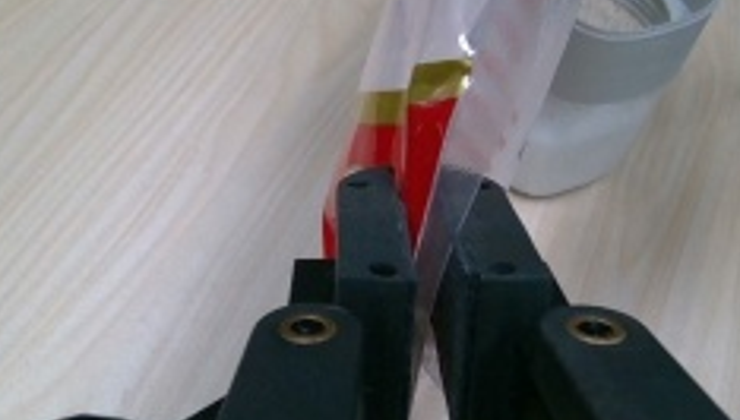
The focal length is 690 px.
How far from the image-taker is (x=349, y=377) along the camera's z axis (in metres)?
0.07

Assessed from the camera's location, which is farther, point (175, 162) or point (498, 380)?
point (175, 162)

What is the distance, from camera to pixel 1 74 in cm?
35.2

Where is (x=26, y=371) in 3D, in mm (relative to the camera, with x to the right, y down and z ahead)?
(-134, 63, 266)

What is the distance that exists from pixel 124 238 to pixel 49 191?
46 mm

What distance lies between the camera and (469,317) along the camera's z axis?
0.278 ft

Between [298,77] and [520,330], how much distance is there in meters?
0.30

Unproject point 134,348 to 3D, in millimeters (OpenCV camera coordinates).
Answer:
(-95, 56, 274)

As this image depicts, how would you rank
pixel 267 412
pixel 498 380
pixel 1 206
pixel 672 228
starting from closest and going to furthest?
1. pixel 267 412
2. pixel 498 380
3. pixel 1 206
4. pixel 672 228

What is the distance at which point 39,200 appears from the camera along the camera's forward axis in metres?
0.31

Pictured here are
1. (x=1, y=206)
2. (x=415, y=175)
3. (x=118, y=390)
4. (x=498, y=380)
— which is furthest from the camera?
(x=1, y=206)

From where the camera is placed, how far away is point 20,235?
299 millimetres

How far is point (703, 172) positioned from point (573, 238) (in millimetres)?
87

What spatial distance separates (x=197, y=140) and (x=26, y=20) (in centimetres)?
12.9

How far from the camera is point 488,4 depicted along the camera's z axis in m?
0.10

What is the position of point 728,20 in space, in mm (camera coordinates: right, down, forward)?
(218, -115, 418)

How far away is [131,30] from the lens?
37.6cm

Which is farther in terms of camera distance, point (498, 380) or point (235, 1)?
point (235, 1)

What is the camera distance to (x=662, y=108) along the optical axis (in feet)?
1.22

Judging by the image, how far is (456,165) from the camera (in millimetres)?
104

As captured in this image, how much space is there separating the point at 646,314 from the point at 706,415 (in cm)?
25.6

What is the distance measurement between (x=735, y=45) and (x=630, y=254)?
0.17 m

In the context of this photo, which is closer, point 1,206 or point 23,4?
point 1,206
